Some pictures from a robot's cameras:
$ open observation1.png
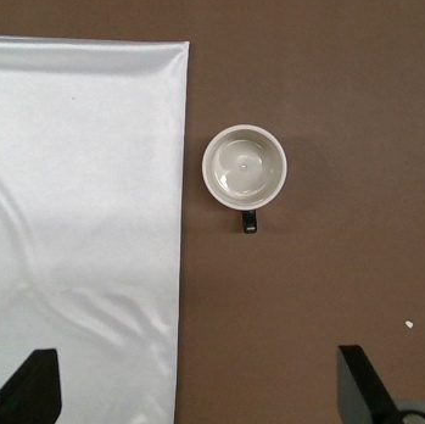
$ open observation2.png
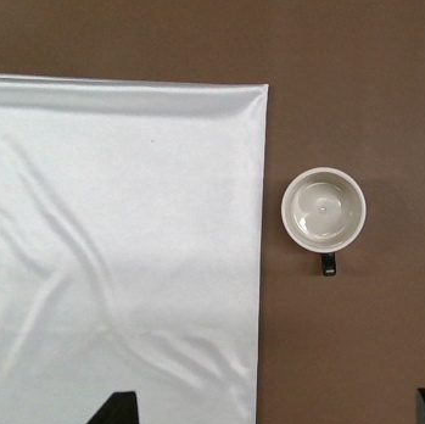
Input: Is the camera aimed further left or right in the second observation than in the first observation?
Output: left
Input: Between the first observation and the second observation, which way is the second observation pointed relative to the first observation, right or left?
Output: left
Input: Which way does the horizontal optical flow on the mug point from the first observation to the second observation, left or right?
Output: right
